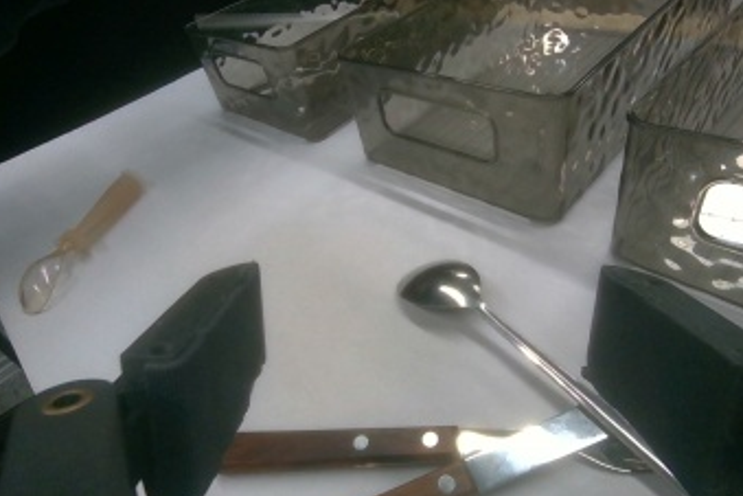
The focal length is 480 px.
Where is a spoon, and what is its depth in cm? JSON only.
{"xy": [47, 275], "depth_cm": 32.0}
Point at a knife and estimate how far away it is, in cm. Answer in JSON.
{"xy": [518, 453], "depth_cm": 17.1}
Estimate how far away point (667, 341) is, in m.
0.079
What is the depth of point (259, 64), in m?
0.359
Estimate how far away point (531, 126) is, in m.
0.226
